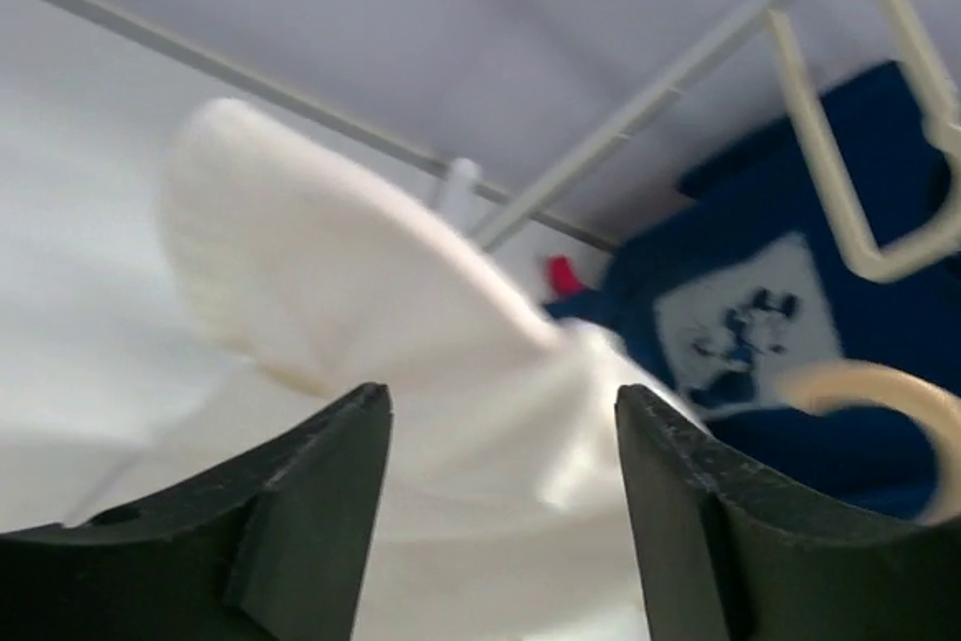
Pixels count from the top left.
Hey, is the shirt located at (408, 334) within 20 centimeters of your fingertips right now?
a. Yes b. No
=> a
